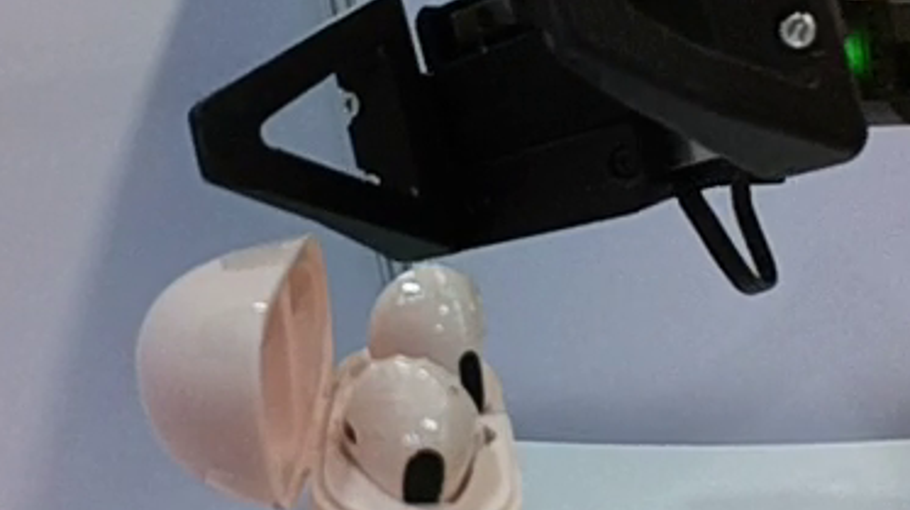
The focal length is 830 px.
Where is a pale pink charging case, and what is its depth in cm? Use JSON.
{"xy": [240, 381], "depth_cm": 7.5}
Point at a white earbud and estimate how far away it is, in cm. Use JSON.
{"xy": [413, 425], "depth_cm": 7.2}
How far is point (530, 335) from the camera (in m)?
0.989
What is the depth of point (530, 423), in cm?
101.2
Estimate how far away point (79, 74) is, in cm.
71.6
